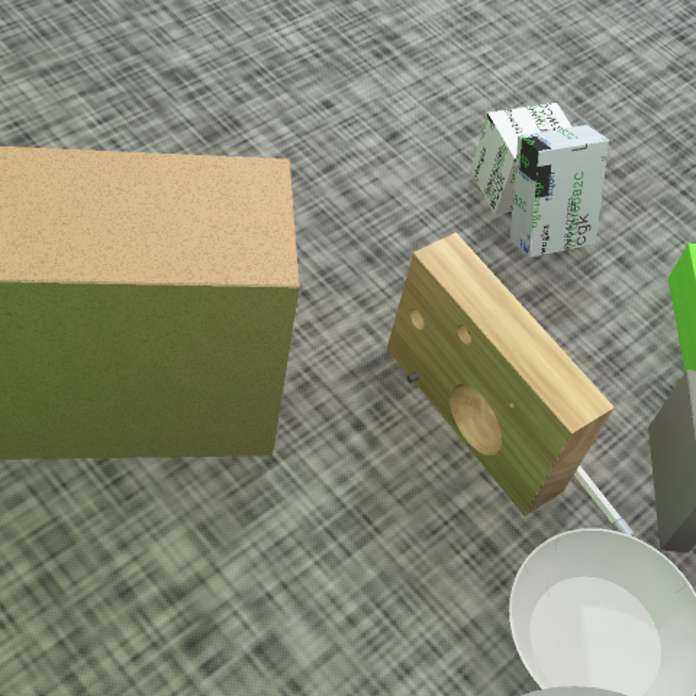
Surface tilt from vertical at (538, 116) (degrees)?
90

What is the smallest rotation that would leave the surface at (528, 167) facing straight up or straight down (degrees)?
90

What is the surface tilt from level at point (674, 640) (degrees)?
51

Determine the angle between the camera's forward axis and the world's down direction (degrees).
36

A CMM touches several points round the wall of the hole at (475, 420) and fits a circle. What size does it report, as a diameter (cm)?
5

